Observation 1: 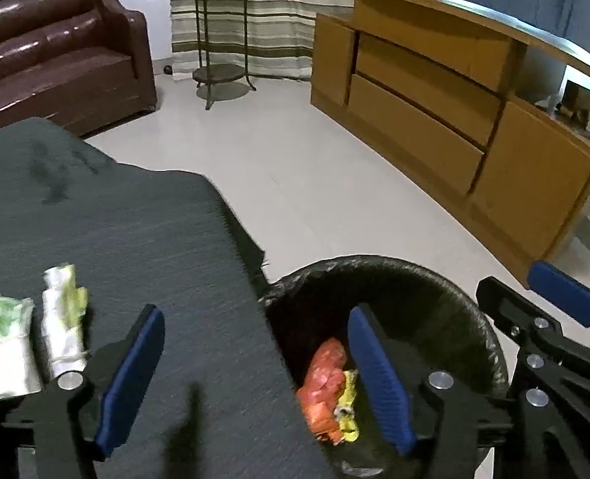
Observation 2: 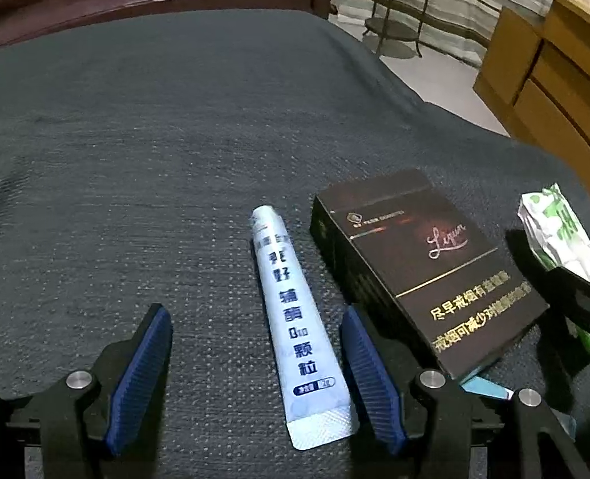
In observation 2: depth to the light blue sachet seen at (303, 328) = 4.4 in
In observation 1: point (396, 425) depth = 2.8 in
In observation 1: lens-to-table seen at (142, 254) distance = 7.6 in
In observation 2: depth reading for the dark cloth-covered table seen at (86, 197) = 5.8 in
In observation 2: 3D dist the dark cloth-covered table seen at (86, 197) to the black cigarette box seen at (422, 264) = 5.9 in
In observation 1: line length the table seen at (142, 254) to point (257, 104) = 64.5 in
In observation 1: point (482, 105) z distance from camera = 33.7 in
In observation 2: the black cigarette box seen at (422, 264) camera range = 4.5 in
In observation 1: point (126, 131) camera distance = 56.9 in
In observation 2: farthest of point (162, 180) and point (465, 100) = point (465, 100)
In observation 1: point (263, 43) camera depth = 68.4 in
